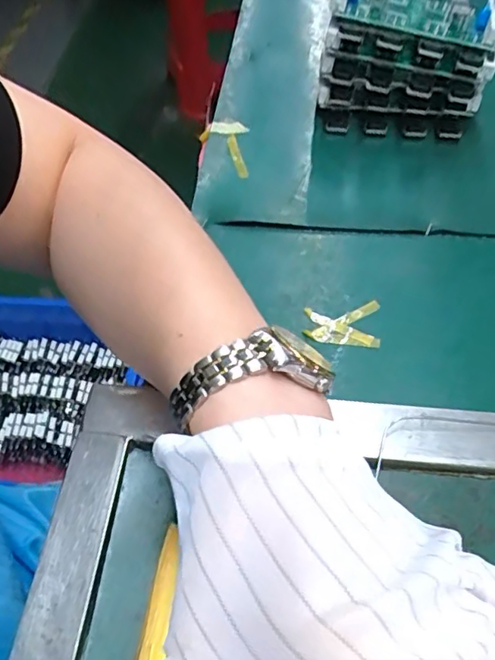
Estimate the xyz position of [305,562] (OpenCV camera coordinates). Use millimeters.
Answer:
(16, 65, 140)

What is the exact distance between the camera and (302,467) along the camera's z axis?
16.2 centimetres

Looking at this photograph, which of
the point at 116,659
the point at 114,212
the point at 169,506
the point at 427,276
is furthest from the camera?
the point at 427,276

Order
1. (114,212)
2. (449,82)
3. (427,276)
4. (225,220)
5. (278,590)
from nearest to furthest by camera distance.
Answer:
(278,590), (114,212), (427,276), (225,220), (449,82)

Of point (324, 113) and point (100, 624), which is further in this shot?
point (324, 113)

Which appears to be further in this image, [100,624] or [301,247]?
[301,247]

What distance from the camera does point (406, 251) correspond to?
32.4 cm

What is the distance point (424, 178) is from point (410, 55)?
0.244 feet

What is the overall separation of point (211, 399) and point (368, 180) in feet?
0.79

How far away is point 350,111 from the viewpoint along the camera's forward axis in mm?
412

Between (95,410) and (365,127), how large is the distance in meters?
0.28

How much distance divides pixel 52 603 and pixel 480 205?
31.3cm

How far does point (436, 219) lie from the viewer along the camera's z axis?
33.9cm

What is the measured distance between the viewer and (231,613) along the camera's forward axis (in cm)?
13.9

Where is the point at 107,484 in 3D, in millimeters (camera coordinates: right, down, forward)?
(-62, 69, 225)

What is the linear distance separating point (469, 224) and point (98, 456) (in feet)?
0.80

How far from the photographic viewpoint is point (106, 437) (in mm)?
240

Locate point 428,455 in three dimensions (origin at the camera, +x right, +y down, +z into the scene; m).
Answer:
(0.080, 0.057, 0.234)

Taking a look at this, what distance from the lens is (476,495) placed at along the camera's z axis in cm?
22.5

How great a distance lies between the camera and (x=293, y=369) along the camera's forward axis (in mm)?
189

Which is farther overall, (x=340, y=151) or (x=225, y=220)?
(x=340, y=151)

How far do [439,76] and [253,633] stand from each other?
0.37 m

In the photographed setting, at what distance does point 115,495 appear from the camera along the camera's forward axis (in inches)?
8.81
